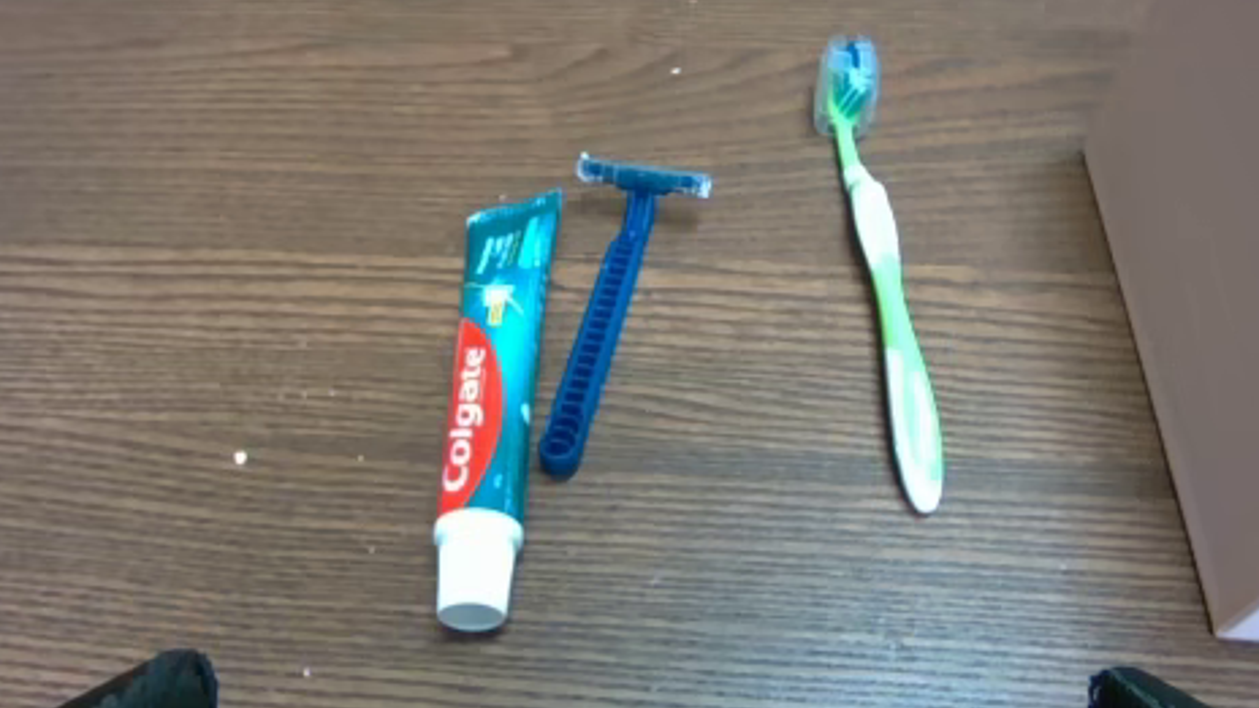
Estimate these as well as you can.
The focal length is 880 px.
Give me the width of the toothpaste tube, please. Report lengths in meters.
0.020 m

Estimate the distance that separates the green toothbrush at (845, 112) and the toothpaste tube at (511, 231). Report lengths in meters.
0.128 m

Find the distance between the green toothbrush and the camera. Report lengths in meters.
0.311 m

